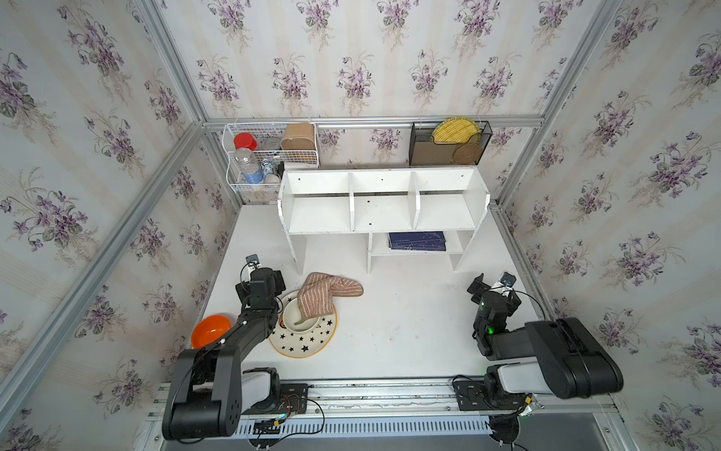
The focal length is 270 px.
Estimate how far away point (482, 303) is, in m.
0.71
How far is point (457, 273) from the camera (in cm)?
100.7
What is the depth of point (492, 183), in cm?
122.0
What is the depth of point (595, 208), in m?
0.83
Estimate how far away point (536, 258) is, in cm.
106.4
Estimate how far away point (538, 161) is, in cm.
104.8
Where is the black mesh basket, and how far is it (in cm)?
(424, 152), 97.4 cm
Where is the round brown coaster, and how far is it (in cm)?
(467, 153), 98.9 cm
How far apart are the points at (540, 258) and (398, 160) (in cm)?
66.5
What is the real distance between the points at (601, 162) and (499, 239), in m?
0.42
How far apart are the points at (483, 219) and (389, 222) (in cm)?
27.1
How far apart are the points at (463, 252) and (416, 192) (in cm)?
30.5
